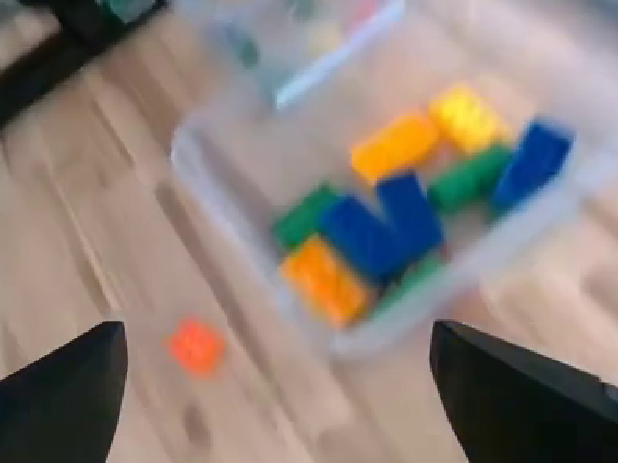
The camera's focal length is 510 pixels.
**Closer to the TCP: the small orange block seen at 332,290 or the square orange block seen at 471,125? Tell me briefly.**
The small orange block is nearest.

**how far forward along the approach axis is the long blue block seen at 537,160 relative to the finger tips
Give it in m. Round it. Tell me briefly.**
Around 0.26 meters forward.

**For alignment with the long blue block seen at 537,160, is a rightward move of the end effector required?**
yes

